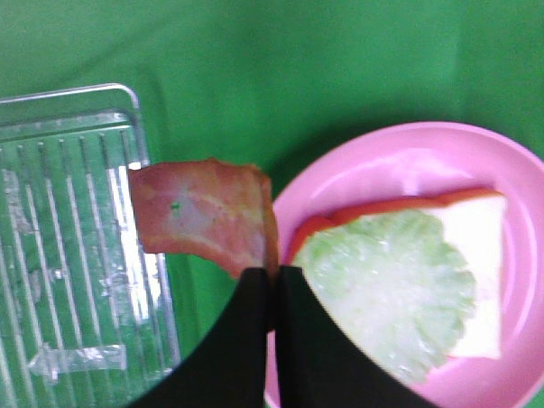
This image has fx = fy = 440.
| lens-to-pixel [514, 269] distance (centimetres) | 29.1 |
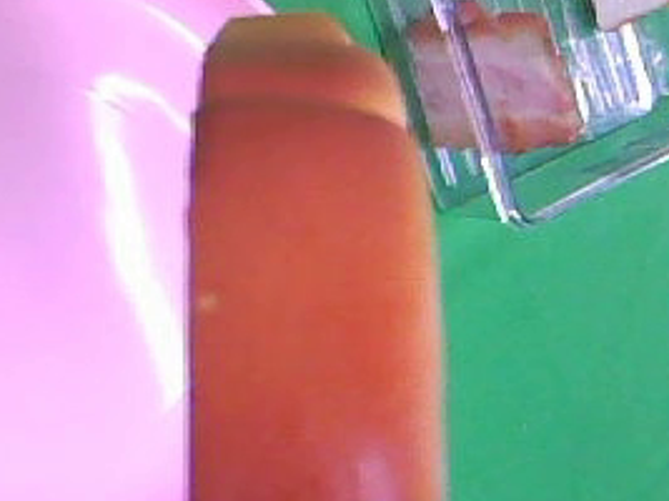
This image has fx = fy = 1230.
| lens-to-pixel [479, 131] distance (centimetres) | 40.3 |
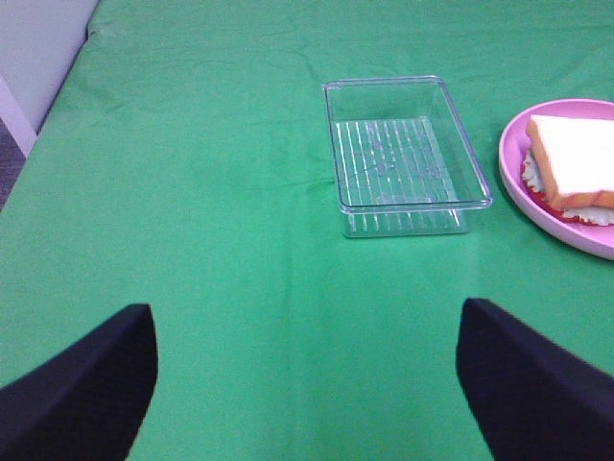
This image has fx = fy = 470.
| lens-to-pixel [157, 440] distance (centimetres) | 33.3 |
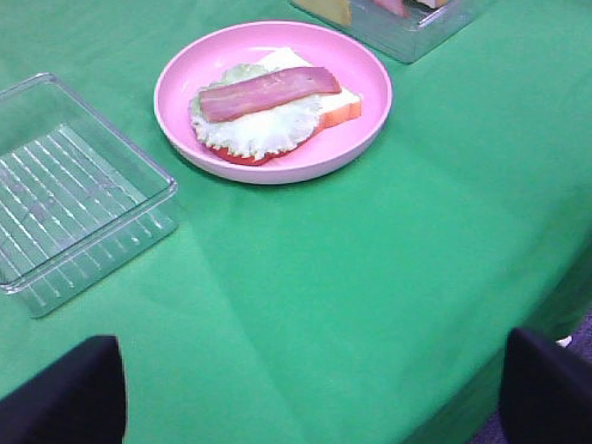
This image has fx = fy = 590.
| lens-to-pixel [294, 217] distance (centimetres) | 46.9 |
